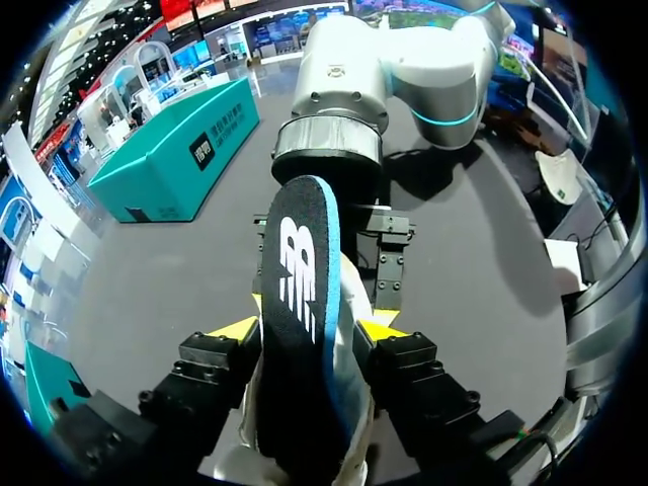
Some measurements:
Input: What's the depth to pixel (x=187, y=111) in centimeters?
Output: Around 47.5 centimeters
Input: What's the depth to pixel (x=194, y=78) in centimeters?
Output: Around 337.6 centimeters
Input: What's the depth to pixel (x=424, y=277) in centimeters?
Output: Around 21.9 centimeters
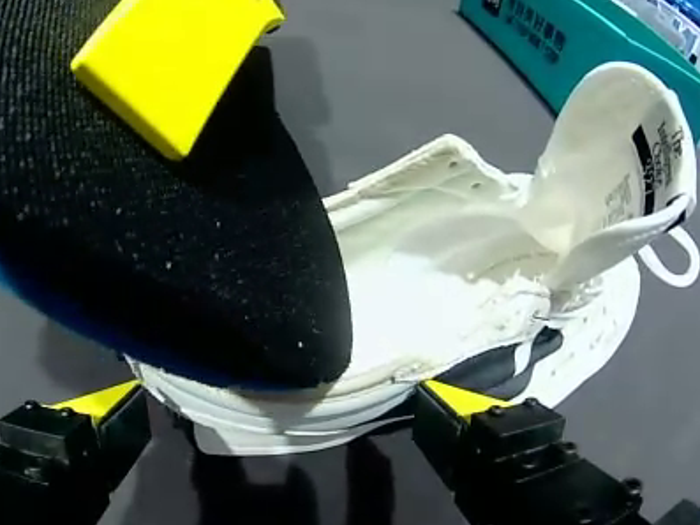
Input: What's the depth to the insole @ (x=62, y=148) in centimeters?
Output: Around 3.0 centimeters
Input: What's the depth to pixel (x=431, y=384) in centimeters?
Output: Around 11.2 centimeters
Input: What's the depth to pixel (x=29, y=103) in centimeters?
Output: Around 2.6 centimeters
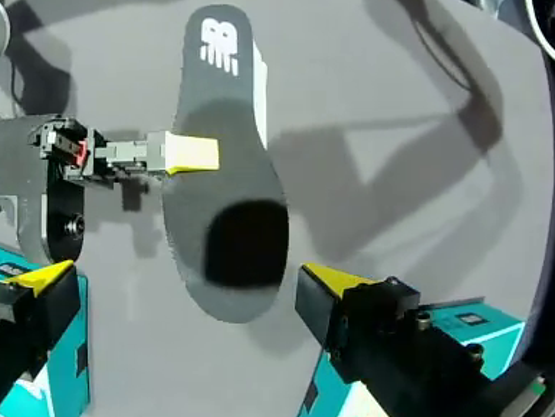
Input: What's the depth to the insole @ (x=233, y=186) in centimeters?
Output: Around 21.4 centimeters
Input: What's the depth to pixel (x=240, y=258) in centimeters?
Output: Around 21.4 centimeters
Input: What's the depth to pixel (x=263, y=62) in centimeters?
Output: Around 41.3 centimeters
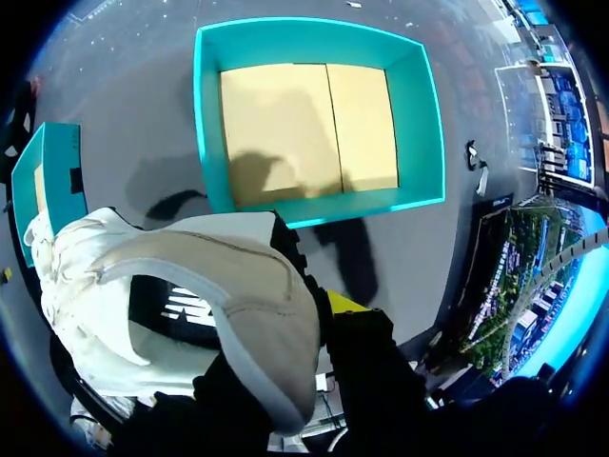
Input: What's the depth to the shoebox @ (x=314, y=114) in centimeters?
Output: Around 34.3 centimeters
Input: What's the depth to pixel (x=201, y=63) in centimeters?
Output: Around 16.8 centimeters
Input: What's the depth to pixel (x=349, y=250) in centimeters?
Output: Around 44.3 centimeters
